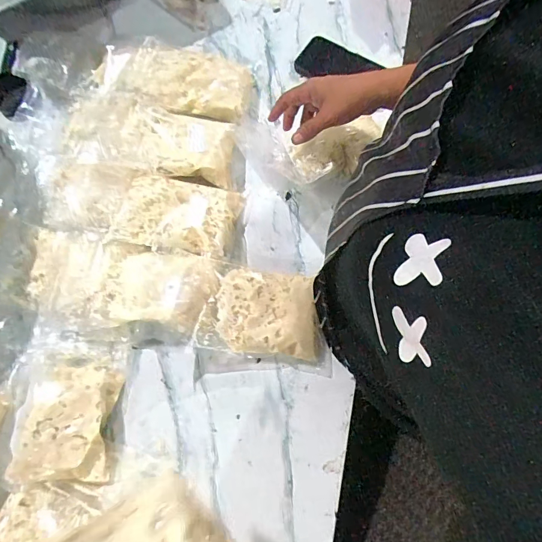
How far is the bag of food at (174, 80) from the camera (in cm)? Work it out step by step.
Endpoints: (99, 67), (252, 97)
True size ~ 26.1 cm
Size in pixels = sqrt((252 - 99)**2 + (97 - 67)**2) = 156 px
Focal length ~ 380 px
Depth = focal length * true size / size in pixels = 380 * 26.1 / 156 = 63.6 cm
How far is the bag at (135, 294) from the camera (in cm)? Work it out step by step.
Endpoints: (67, 280), (216, 292)
True size ~ 21.7 cm
Size in pixels = sqrt((216 - 67)**2 + (292 - 280)**2) = 149 px
Depth = focal length * true size / size in pixels = 380 * 21.7 / 149 = 55.3 cm
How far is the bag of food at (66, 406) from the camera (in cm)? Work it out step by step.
Endpoints: (76, 342), (53, 482)
True size ~ 19.4 cm
Size in pixels = sqrt((76 - 53)**2 + (482 - 342)**2) = 142 px
Depth = focal length * true size / size in pixels = 380 * 19.4 / 142 = 51.9 cm
